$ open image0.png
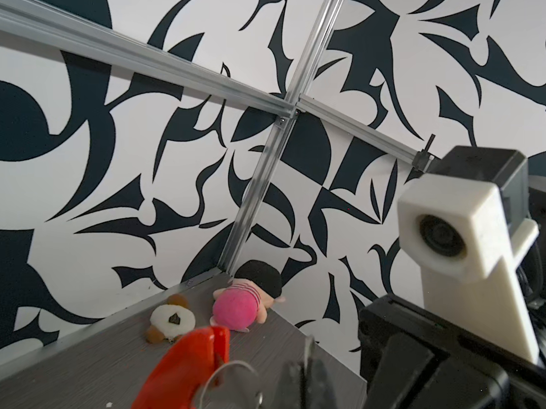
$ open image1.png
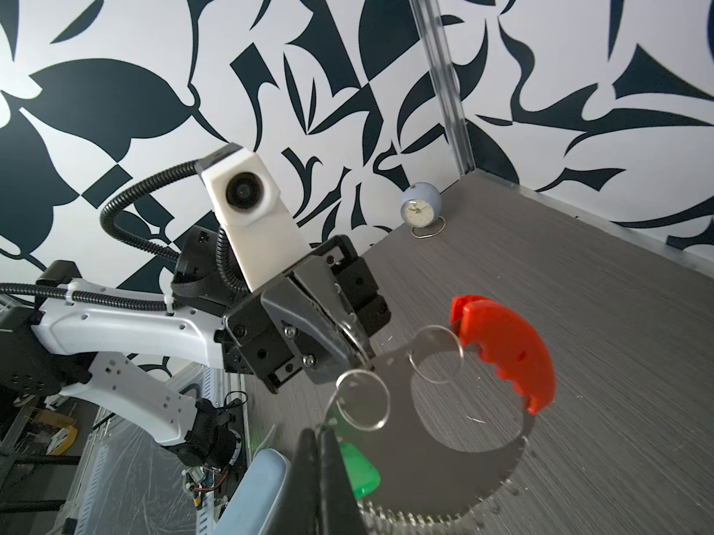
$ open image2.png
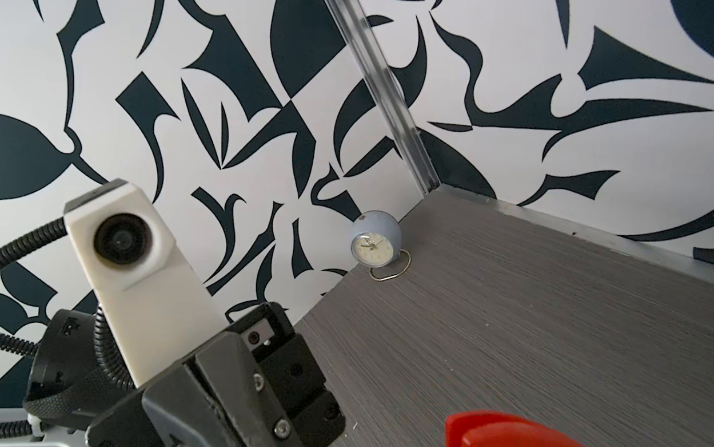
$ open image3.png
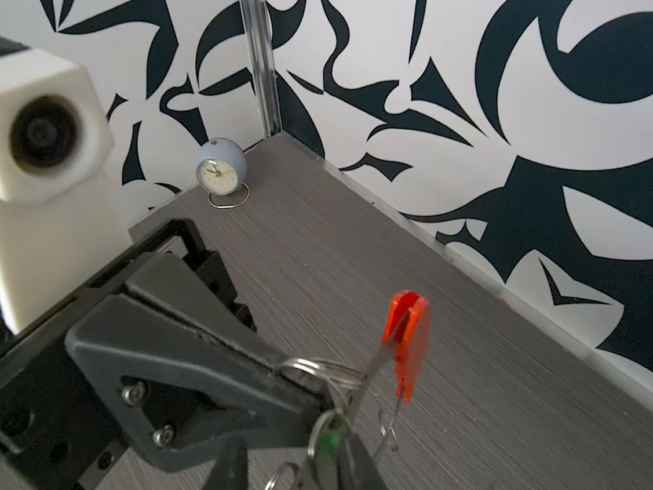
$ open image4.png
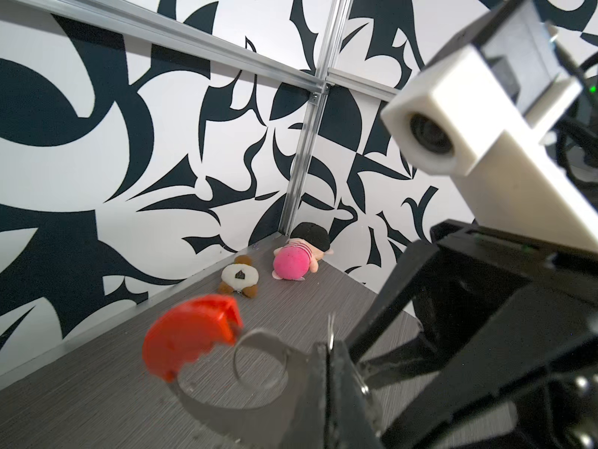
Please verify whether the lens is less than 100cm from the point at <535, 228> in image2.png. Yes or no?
yes
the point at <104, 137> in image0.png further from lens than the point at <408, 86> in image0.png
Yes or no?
no
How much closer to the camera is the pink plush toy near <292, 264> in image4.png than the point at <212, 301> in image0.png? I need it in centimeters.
14.1cm
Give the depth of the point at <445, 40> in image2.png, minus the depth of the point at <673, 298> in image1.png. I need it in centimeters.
15.1cm
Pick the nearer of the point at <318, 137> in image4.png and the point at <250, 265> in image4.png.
the point at <250, 265> in image4.png
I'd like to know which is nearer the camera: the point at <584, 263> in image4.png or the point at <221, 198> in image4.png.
the point at <584, 263> in image4.png
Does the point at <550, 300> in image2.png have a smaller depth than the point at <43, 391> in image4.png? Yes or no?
no
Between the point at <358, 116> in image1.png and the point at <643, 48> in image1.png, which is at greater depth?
the point at <358, 116> in image1.png
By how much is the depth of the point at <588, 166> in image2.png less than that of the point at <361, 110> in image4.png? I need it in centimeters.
8.7cm
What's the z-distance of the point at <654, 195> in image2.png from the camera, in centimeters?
50.4cm
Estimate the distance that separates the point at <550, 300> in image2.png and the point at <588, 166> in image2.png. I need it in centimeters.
15.9cm
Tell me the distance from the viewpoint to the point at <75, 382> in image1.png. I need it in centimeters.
30.7cm
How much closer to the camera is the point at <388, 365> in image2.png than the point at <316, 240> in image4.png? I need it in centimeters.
11.6cm
